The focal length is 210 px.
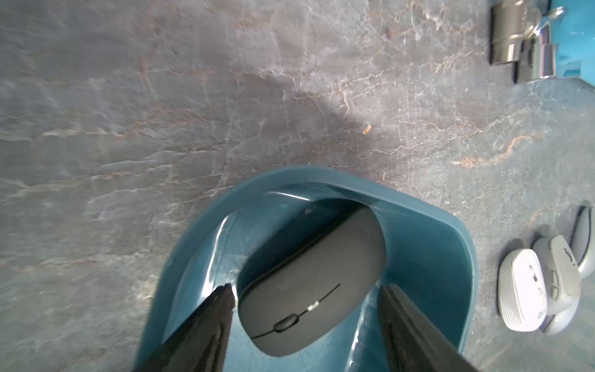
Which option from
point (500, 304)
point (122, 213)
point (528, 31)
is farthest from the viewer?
point (500, 304)

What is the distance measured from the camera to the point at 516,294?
0.794ft

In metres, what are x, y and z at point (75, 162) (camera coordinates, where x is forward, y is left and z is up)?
(0.104, 0.107, 0.011)

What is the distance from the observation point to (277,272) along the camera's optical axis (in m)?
0.126

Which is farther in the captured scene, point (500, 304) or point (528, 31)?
point (500, 304)

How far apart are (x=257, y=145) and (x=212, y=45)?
57mm

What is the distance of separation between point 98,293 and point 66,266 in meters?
0.019

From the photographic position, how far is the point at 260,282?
0.126m

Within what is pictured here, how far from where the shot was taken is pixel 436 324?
5.44 inches

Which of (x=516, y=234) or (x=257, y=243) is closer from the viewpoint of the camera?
(x=257, y=243)

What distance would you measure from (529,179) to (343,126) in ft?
0.926

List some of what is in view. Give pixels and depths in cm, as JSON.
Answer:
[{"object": "dark teal plastic storage box", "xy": [425, 211], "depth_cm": 10.1}, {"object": "flat black oval mouse", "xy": [323, 265], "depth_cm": 13.2}]

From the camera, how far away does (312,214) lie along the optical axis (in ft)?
0.476

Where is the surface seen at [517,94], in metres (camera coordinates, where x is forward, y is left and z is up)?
(0.228, -0.246, 0.097)

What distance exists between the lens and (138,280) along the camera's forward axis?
0.120 meters

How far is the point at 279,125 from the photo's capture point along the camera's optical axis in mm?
137

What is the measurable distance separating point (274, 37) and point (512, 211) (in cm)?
32.7

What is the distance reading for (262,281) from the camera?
126 mm
